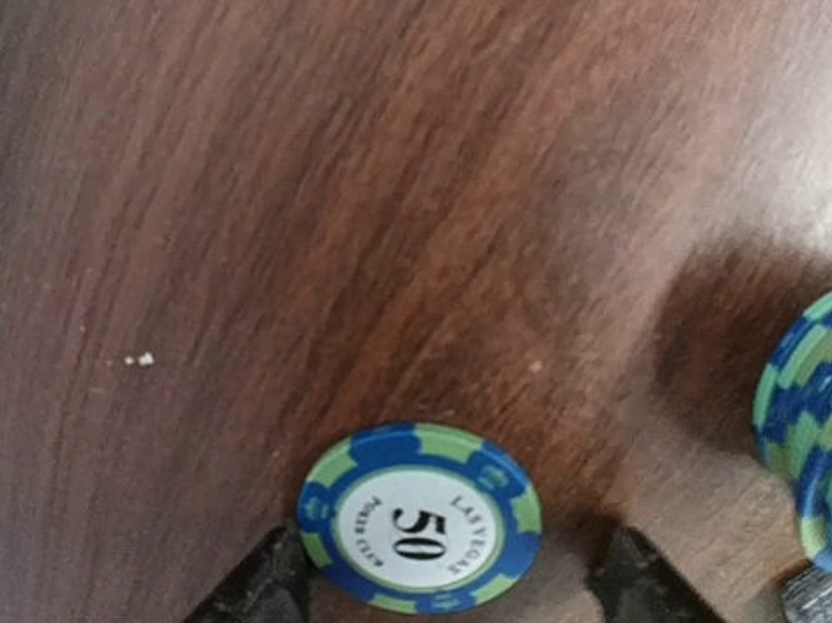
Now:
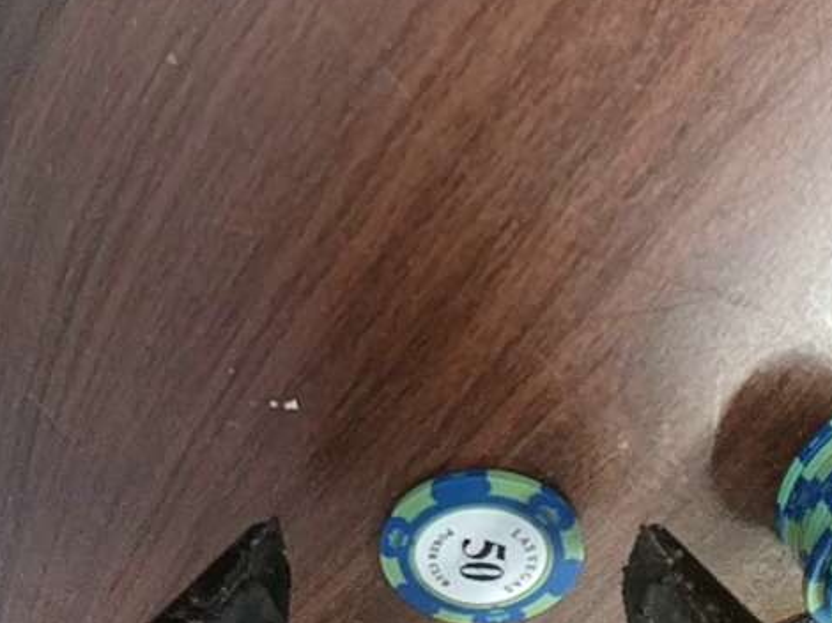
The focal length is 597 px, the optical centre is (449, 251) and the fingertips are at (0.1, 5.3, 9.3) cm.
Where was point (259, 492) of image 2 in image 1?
[139, 467]
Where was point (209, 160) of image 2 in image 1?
[31, 98]
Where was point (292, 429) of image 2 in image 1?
[153, 387]
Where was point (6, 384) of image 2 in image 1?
out of view
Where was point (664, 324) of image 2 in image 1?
[558, 202]
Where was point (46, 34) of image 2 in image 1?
out of view
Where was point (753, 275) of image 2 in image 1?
[665, 127]
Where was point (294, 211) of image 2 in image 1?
[114, 133]
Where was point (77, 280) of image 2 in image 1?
out of view
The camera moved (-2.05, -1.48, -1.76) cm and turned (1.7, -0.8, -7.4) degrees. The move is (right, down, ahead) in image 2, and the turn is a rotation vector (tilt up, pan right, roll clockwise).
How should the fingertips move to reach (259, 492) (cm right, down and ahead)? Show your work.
Same point in image 1: (139, 467)
Lens distortion: too large to triangulate
Depth by eye ≈ 10.9 cm
Right of the camera ≈ -3.8 cm
Down from the camera ≈ 4.8 cm
From the fingertips = (right, down, depth) - fingertips = (-3.8, 4.8, 10.9) - (0.1, 5.3, 9.3) = (-3.9, -0.5, 1.6) cm
Between the fingers? no
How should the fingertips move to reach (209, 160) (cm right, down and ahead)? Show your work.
Same point in image 1: (31, 98)
Lens distortion: too large to triangulate
Depth by eye ≈ 9.5 cm
Right of the camera ≈ -4.1 cm
Down from the camera ≈ -1.6 cm
From the fingertips = (right, down, depth) - fingertips = (-4.1, -1.6, 9.5) - (0.1, 5.3, 9.3) = (-4.2, -6.9, 0.2) cm
Between the fingers? no
